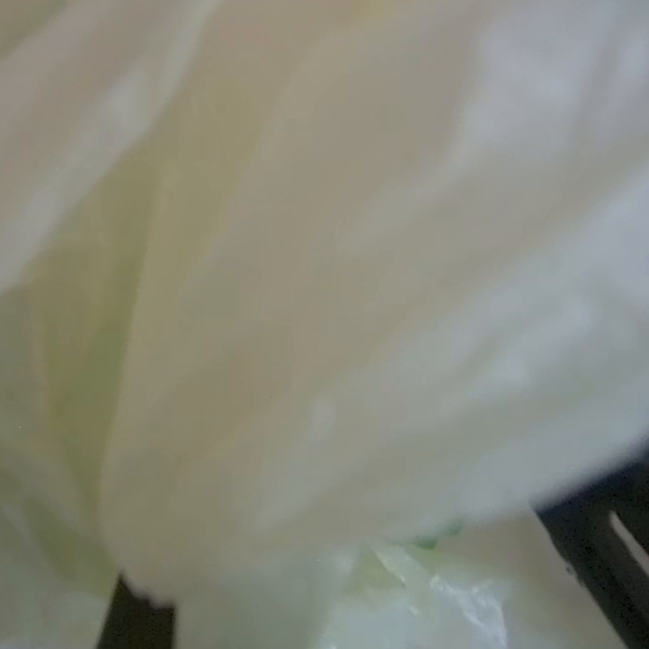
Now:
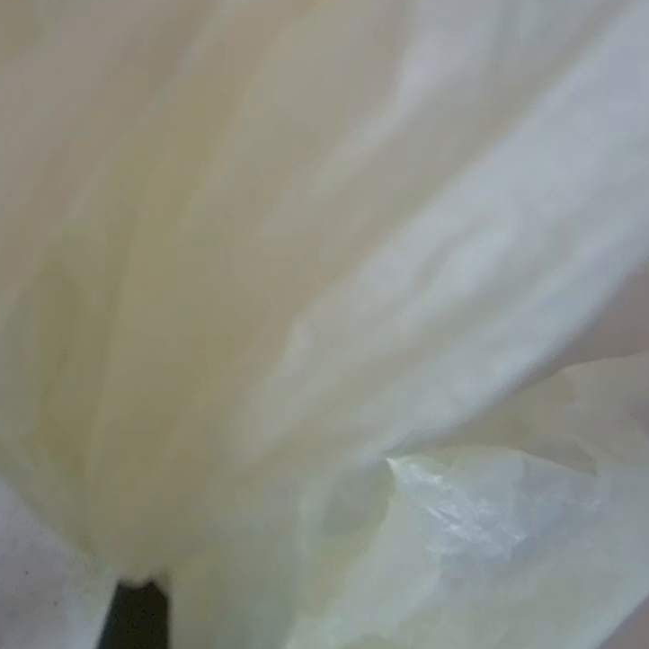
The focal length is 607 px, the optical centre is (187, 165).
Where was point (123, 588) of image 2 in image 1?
on the gripper
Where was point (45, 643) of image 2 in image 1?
out of view
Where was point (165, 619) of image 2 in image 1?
on the gripper
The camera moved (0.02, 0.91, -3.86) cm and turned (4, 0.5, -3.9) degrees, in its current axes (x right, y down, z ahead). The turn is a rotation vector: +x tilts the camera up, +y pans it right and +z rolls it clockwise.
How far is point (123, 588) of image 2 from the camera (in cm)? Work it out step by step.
In image 1: it moves with the camera, so can't triangulate
Depth by eye: about 6.9 cm
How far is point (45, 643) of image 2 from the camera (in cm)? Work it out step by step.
In image 1: out of view, so can't triangulate
Depth by eye: about 15.0 cm
